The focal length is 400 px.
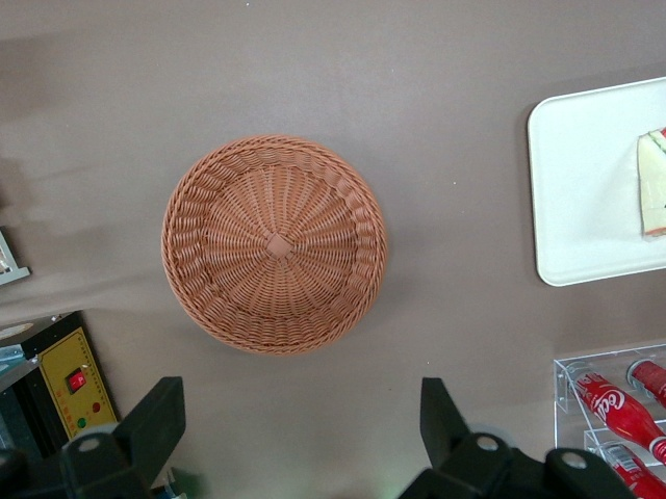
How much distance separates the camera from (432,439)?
0.129 metres

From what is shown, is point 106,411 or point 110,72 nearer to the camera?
point 110,72

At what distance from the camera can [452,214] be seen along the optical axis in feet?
1.881

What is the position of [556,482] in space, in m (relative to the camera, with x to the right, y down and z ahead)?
(0.050, 0.052, 0.091)

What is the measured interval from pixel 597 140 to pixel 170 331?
670mm

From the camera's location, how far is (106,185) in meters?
0.557

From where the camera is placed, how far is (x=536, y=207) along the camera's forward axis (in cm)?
57.0

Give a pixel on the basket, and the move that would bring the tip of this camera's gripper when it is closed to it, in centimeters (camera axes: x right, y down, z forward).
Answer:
(275, 244), offset (-7.3, -6.7, 40.2)

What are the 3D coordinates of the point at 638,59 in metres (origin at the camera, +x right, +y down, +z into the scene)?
(0.398, -0.257, 0.530)

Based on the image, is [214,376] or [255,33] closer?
[255,33]

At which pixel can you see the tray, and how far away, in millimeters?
(583, 188), 565 millimeters

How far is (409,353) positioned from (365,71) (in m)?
0.412

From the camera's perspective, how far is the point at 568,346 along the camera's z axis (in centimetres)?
62.2

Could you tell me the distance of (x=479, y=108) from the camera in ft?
1.775

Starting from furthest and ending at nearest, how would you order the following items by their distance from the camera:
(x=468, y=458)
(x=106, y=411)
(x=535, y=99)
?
(x=106, y=411)
(x=535, y=99)
(x=468, y=458)

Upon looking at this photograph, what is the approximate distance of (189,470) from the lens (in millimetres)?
663

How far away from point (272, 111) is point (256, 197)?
4.55 inches

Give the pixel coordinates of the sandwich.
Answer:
[654,182]

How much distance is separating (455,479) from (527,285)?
575 mm

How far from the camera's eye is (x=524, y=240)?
58.3 centimetres
